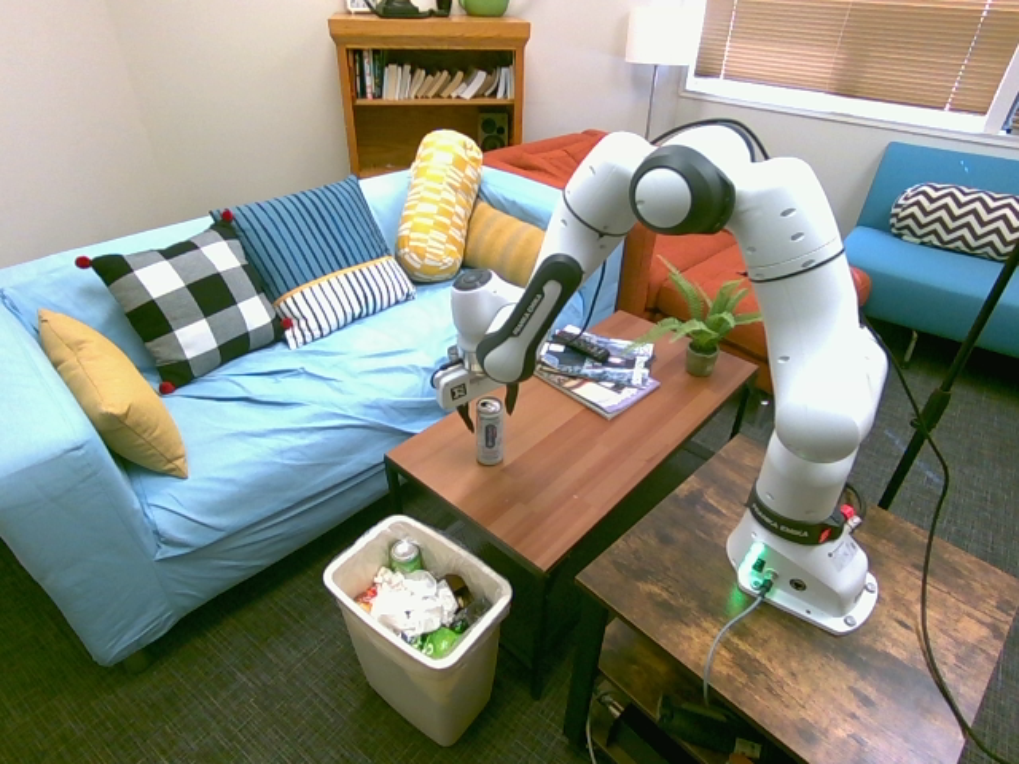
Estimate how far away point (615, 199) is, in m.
0.82
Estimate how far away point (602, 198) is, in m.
0.83
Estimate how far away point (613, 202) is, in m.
0.83
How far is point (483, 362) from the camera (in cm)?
100.7
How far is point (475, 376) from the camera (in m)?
1.18
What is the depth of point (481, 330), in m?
1.08
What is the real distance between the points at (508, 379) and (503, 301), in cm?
13.7
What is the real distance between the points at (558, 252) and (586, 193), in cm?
9.2
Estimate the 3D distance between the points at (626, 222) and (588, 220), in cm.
5.2
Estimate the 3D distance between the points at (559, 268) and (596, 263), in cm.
5.6
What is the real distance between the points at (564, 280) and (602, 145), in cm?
18.4
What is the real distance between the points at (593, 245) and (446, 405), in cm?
44.5
